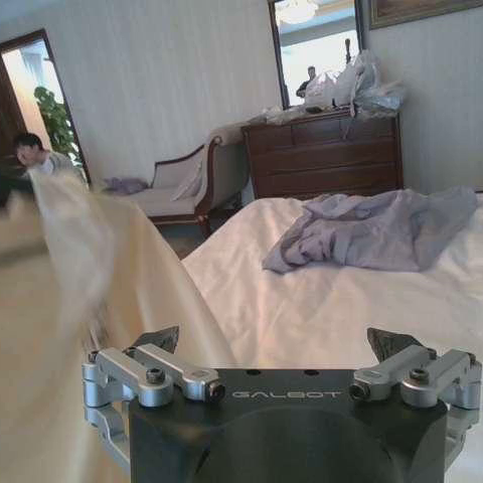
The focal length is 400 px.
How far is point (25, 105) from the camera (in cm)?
446.9
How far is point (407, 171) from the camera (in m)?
3.174
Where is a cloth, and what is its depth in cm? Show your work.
Pixel: (393, 230)
Opposite edges: (284, 235), (461, 228)
Size in the image = sqrt((461 - 284)^2 + (235 - 228)^2) = 177 px
Physical size ≈ 46.8 cm
Depth = focal length * physical size / size in the image = 400 * 46.8 / 177 = 105.8 cm
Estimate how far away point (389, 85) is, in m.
2.703
